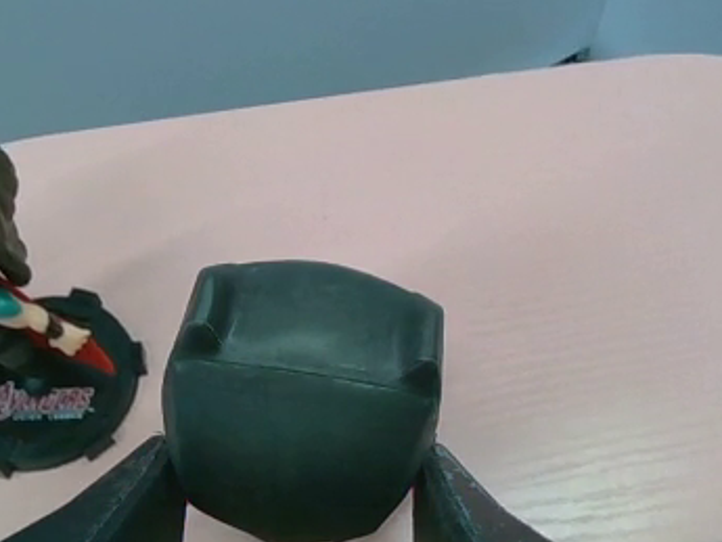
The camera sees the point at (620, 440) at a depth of 0.223 m.
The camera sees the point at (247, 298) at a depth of 0.118 m.
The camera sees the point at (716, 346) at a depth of 0.240 m.
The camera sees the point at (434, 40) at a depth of 0.736 m.
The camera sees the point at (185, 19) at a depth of 0.577 m.
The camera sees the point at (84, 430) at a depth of 0.220 m.
